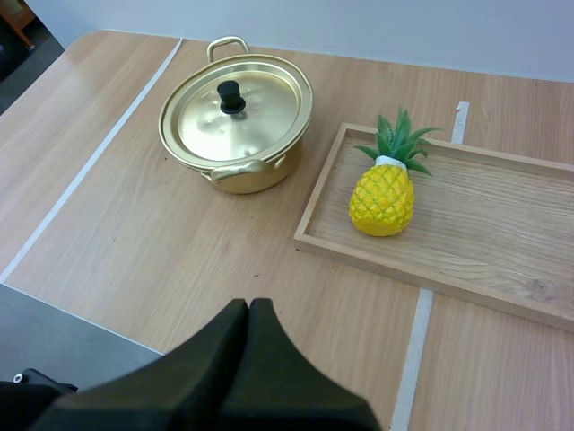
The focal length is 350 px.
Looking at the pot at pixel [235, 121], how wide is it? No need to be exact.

Around 0.17 meters

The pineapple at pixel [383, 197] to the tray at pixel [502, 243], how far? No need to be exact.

Around 0.13 meters

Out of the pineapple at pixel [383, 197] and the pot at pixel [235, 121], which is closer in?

The pineapple

